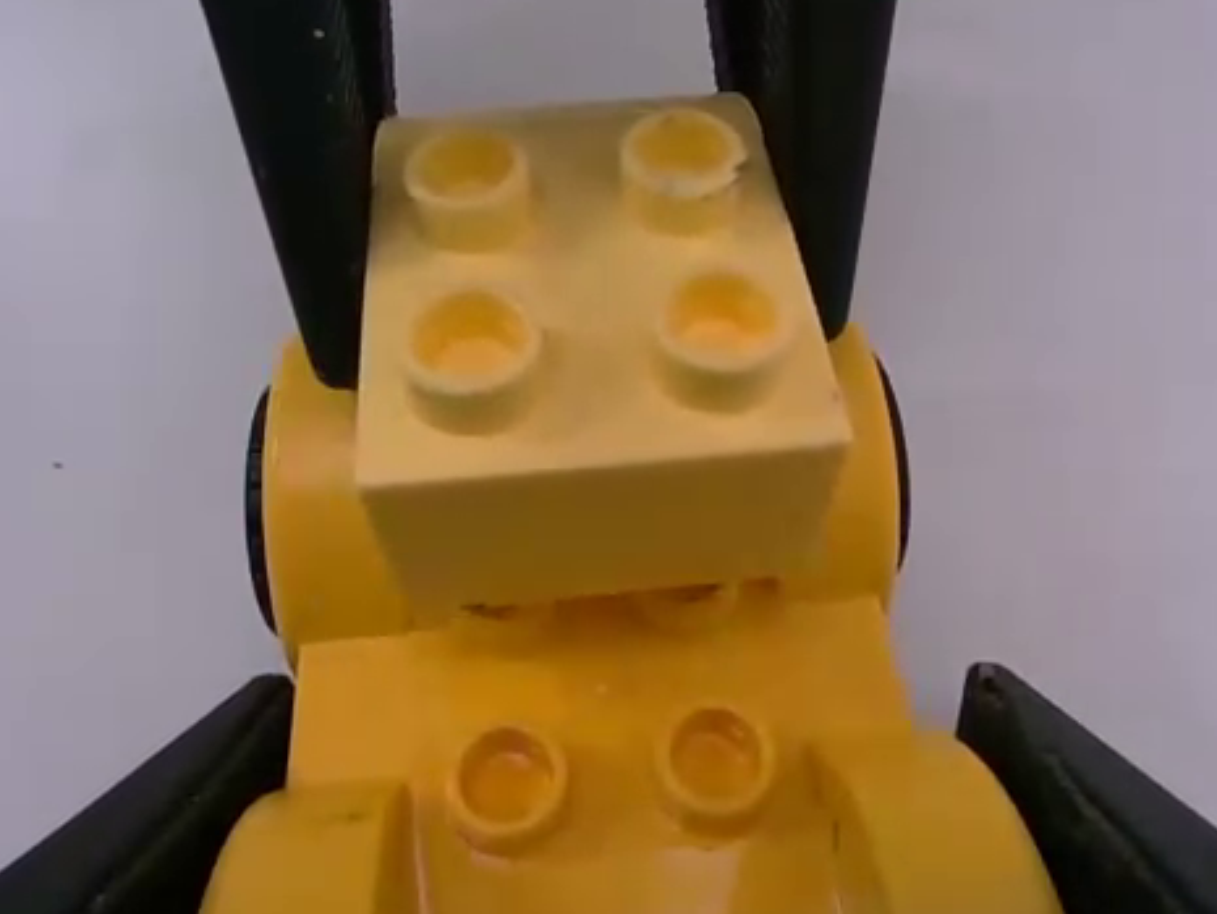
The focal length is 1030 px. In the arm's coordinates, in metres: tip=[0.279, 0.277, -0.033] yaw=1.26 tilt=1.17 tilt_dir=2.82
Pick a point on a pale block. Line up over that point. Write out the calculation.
Pale block: at (595, 475)
Going straight down, the gripper lands at: (628, 731)
Error right in the image ≈ -0.002 m
Error up in the image ≈ 0.003 m
Image right, in the arm's axes = (cos(yaw), sin(yaw)) = (cos(1.26), sin(1.26)) = (0.306, 0.952)
Image up, in the arm's axes = (-sin(yaw), cos(yaw)) = (-0.952, 0.306)
Move = error right * image right + error up * image up = -0.002 * (0.306, 0.952) + 0.003 * (-0.952, 0.306) = (-0.003, -0.001) m
Target = tip + move = (0.279, 0.277) + (-0.003, -0.001) = (0.276, 0.276) m
Distance to move = sqrt((-0.003)^2 + (-0.001)^2) = 0.003 m
Lined up before moving (within 0.02 m)? 0.003 < 0.02, so yes
